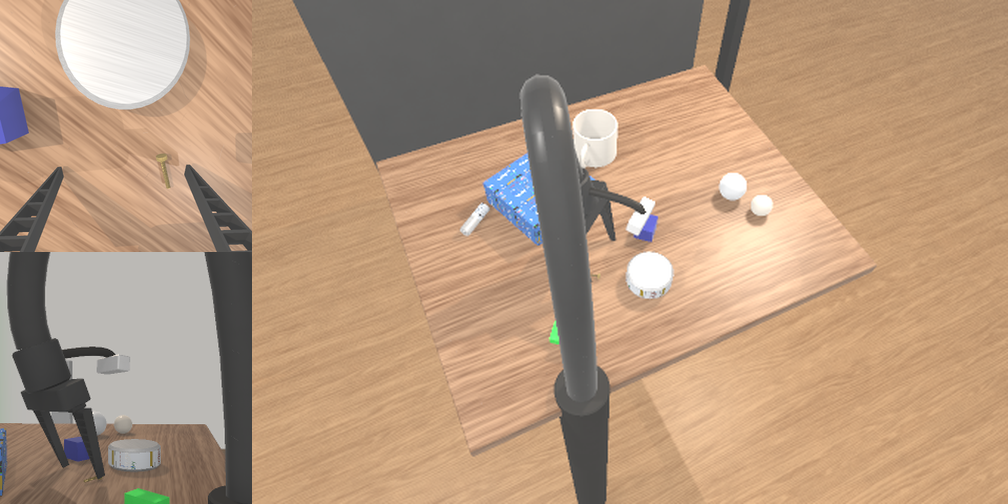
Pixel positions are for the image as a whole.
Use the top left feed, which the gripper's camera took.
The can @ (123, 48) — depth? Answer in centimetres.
approximately 10.8 cm

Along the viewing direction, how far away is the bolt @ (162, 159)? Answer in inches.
approximately 5.9 in

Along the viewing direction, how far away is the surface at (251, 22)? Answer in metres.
approximately 0.147 m

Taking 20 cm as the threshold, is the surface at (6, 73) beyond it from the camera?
no

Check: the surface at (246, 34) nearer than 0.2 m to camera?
yes

